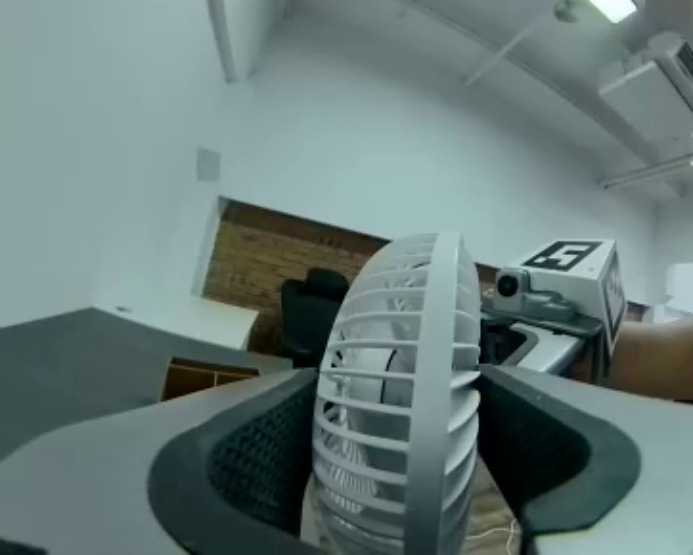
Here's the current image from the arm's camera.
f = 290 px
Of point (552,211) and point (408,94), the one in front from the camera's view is point (408,94).
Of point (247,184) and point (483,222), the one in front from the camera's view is point (247,184).
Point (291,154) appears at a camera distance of 1.93m.
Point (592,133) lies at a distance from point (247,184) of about 3.46m.
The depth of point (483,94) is 2.20m.
